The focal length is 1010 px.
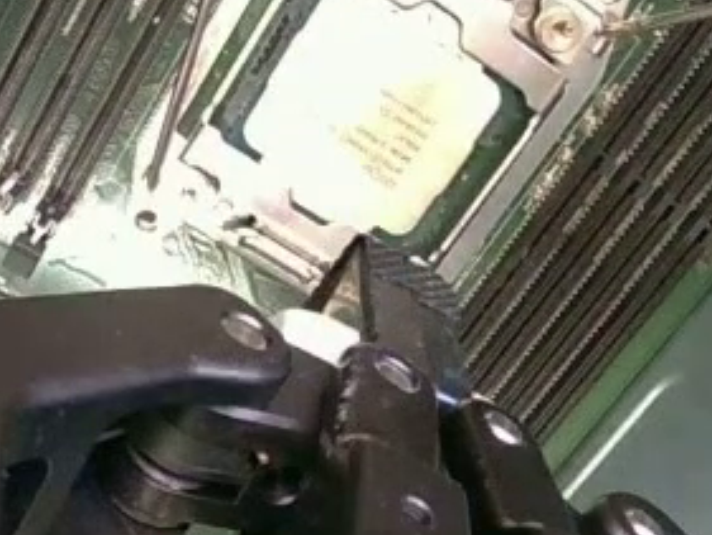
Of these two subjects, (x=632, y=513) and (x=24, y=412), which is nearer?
(x=24, y=412)

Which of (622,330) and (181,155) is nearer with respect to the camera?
(181,155)

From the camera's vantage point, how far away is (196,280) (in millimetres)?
234

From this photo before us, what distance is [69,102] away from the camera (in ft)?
0.708

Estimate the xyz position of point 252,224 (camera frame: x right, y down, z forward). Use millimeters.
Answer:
(-23, -9, 224)

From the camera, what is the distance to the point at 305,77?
0.212 m

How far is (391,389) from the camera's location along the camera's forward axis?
0.418 ft

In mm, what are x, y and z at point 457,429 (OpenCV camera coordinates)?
(13, 21, 131)

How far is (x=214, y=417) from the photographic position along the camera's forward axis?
110 mm

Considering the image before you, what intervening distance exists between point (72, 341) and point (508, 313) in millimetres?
156

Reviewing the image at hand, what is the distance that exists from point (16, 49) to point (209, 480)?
0.132 m

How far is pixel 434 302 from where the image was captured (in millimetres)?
164

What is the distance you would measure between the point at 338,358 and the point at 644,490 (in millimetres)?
120

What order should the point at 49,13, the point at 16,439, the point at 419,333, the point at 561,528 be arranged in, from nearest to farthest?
the point at 16,439, the point at 561,528, the point at 419,333, the point at 49,13

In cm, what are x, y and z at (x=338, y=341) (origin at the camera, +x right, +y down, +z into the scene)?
(-0.3, 1.0, 13.9)

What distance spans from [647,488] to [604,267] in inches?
2.02

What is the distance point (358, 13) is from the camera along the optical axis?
209 mm

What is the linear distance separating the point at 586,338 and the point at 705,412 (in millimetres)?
34

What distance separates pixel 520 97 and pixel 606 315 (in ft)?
0.191

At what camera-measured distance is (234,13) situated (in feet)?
0.696

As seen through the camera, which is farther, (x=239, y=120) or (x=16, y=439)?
(x=239, y=120)

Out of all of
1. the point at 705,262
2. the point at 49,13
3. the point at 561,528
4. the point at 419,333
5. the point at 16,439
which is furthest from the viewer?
the point at 705,262

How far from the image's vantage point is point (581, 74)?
0.726 feet
